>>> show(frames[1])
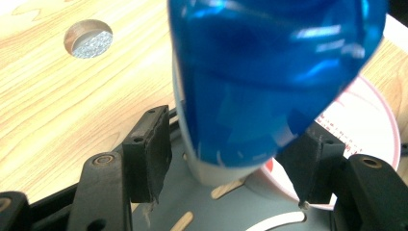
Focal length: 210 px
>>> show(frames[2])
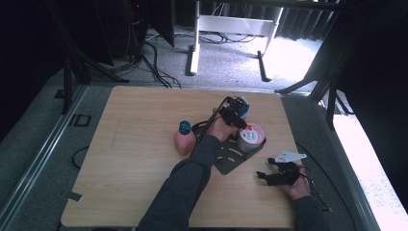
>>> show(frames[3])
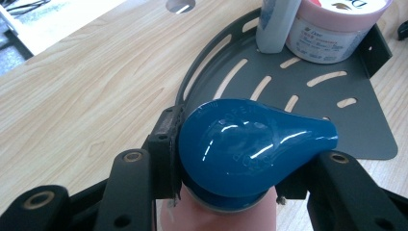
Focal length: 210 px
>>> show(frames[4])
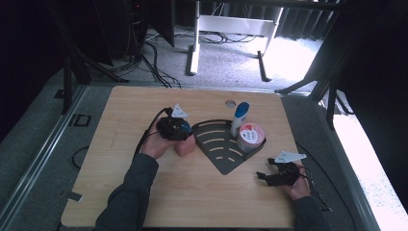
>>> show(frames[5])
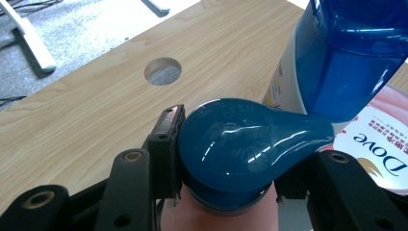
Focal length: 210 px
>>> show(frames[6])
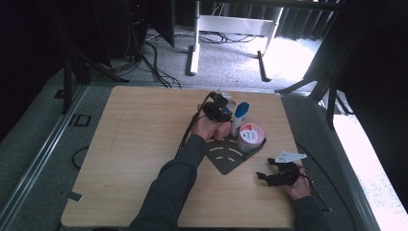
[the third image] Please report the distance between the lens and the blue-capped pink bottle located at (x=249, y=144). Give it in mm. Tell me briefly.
The camera is 75 millimetres from the blue-capped pink bottle located at (x=249, y=144).
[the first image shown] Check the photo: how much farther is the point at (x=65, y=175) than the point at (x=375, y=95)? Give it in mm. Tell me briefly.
Looks like 41 millimetres.
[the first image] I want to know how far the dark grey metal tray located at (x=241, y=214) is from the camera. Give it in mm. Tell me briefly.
Estimated at 172 millimetres.
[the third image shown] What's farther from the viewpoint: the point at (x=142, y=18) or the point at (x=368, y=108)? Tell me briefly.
That would be the point at (x=142, y=18).
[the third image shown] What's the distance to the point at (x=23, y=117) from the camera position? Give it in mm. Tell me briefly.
Depth: 249 millimetres.
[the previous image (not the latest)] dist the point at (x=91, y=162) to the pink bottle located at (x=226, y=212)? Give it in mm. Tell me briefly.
Around 185 millimetres.
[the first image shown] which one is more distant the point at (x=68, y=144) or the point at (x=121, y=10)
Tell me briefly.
The point at (x=121, y=10), it's more distant.
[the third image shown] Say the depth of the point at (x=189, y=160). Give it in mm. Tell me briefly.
The point at (x=189, y=160) sits about 77 millimetres away.
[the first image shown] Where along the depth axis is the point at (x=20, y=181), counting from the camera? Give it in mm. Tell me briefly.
Approximately 171 millimetres.
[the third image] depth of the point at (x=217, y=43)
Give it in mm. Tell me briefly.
About 254 millimetres from the camera.
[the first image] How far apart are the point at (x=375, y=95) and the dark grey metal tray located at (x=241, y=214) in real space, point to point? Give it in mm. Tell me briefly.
Just about 130 millimetres.
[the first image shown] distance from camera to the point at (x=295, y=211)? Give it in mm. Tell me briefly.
About 175 millimetres from the camera.
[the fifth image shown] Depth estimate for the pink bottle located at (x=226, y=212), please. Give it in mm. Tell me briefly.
86 millimetres from the camera.
